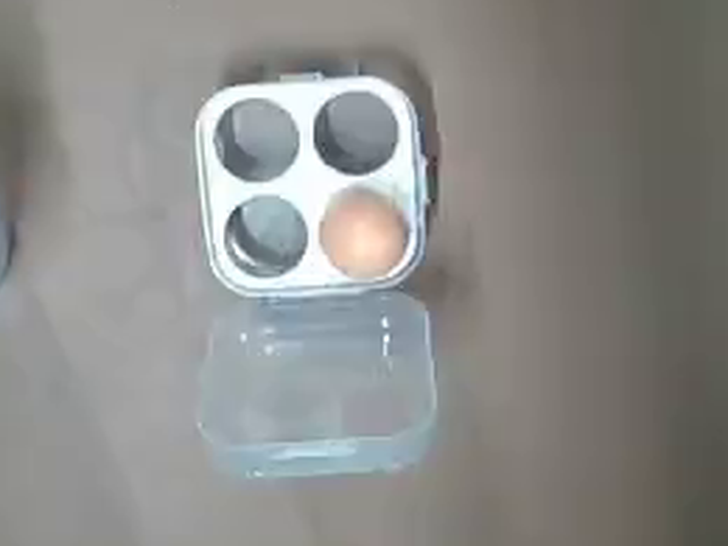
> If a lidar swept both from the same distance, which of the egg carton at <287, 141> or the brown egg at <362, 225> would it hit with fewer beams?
The brown egg.
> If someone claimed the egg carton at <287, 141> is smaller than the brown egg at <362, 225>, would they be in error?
Yes.
